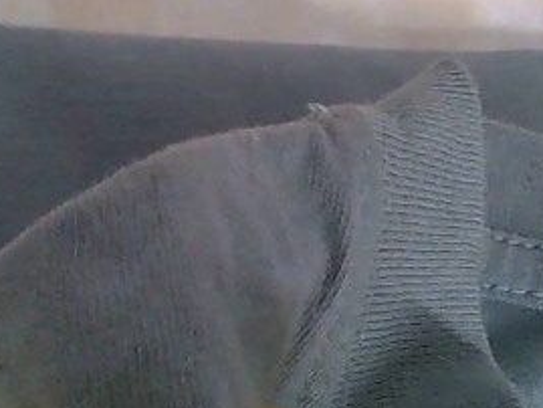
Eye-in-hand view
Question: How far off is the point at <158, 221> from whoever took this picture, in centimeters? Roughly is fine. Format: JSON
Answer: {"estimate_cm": 8}

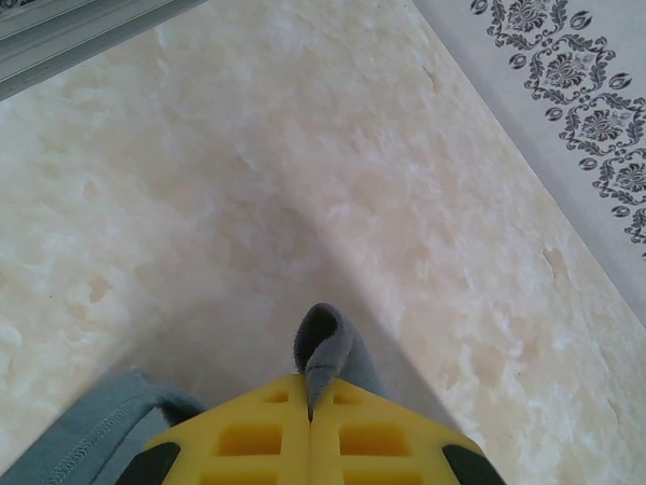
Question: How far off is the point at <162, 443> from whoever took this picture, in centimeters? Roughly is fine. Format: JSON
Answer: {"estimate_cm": 6}

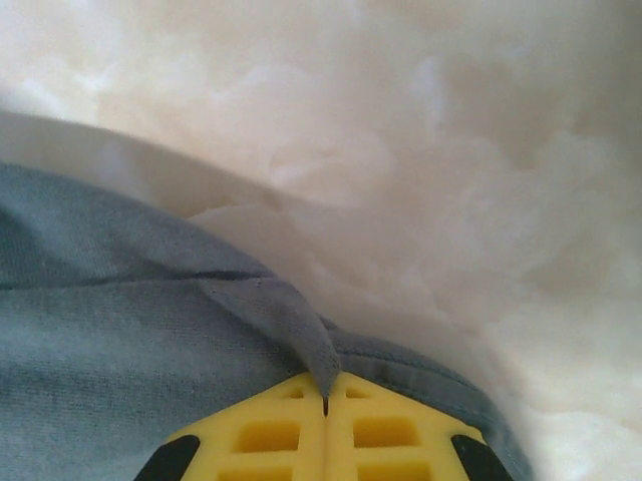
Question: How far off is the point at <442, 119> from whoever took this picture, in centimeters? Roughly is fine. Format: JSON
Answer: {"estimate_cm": 11}

